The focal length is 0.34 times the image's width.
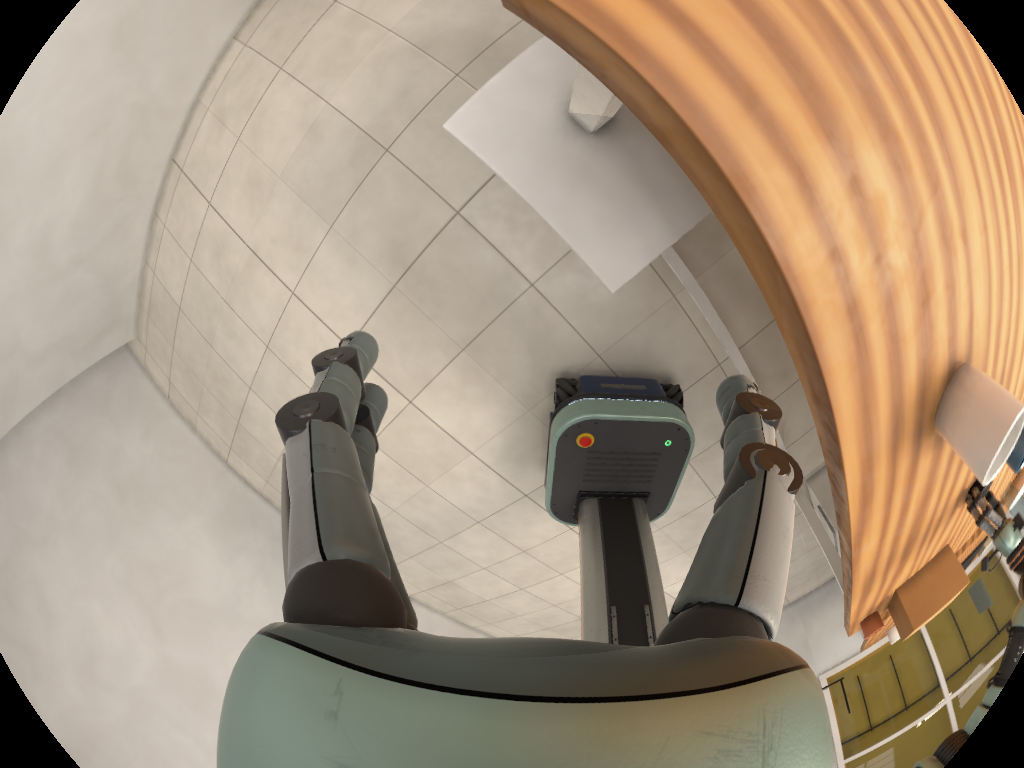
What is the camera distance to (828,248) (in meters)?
0.13

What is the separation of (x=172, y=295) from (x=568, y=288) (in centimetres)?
184.8

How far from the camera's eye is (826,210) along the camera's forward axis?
121 mm

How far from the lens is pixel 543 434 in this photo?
1.22 m

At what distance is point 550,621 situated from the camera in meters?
2.02

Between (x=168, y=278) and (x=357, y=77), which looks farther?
(x=168, y=278)

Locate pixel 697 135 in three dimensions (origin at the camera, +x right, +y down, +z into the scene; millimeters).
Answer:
(88, -118, 119)

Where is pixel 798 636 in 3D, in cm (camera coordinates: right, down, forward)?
(236.4, 208.4, 162.0)

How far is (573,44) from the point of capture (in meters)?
0.12

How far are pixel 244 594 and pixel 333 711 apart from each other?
2187 millimetres

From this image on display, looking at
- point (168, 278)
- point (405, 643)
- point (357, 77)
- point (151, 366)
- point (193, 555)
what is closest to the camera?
point (405, 643)

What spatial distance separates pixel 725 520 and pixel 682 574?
6.925 ft

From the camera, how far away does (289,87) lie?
68.1 cm

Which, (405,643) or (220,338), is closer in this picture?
(405,643)

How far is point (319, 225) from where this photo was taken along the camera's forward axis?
927 mm

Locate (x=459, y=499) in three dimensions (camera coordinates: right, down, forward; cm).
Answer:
(-22.7, 50.0, 144.1)

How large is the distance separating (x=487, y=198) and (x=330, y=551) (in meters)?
0.98

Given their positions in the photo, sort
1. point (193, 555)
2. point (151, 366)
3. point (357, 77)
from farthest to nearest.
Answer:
1. point (151, 366)
2. point (193, 555)
3. point (357, 77)

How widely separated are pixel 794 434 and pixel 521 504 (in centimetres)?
122.0

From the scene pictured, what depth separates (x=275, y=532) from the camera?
1.63 metres

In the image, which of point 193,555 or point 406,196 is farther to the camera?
point 193,555

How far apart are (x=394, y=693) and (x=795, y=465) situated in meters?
0.10

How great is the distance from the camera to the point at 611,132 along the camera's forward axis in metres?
0.38
